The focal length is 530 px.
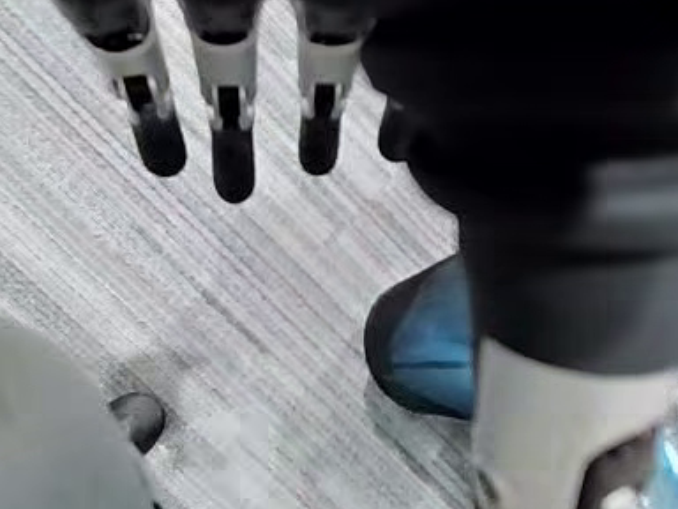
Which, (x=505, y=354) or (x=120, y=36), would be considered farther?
(x=120, y=36)

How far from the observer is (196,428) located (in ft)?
1.774

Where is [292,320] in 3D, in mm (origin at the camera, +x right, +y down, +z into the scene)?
(-55, 77, 612)

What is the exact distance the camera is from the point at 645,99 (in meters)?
0.046

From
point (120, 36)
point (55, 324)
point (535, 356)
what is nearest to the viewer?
point (535, 356)

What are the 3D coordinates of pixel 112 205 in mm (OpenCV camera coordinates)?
(-248, -54, 563)

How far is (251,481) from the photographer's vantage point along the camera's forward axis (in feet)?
1.803

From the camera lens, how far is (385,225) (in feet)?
2.275

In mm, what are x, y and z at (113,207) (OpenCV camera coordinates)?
(-246, -52, 563)

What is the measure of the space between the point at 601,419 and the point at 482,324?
0.052 feet

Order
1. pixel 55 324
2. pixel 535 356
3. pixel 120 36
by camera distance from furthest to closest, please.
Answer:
pixel 55 324 → pixel 120 36 → pixel 535 356

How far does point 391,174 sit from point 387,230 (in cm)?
7.9

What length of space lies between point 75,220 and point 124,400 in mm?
198

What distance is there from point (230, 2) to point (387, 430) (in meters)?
0.608

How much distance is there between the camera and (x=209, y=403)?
552 mm

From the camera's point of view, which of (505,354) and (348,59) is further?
(348,59)

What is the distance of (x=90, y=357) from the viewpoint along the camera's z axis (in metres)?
0.518

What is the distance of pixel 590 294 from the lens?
5.3 cm

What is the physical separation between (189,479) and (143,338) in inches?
6.10

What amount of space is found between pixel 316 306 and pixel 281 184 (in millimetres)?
155

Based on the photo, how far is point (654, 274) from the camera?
5.1 centimetres

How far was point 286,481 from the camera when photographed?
56.4cm

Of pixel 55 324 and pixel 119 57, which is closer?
pixel 119 57
